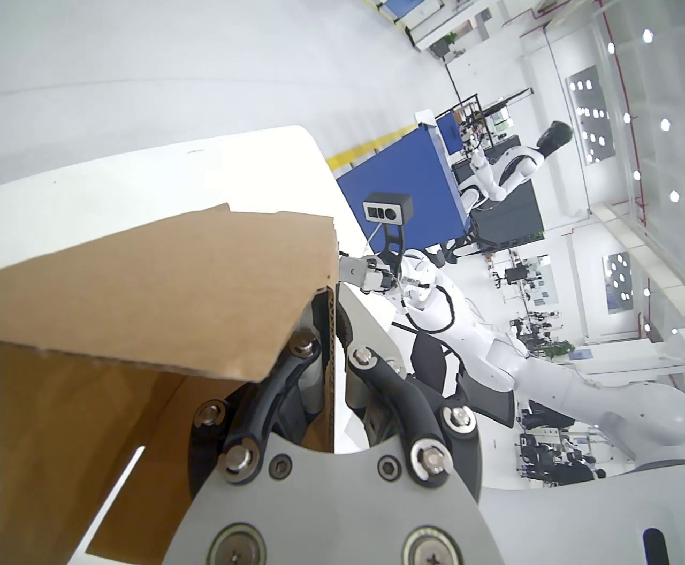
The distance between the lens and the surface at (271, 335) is 0.07 m.
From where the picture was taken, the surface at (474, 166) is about 1.90 m away.
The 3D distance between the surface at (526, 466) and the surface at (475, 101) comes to 6.46 m.
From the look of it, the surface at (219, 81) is 1.35 m from the camera.
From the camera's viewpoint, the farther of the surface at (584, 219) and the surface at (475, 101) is the surface at (584, 219).
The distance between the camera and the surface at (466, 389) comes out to 1.44 m.
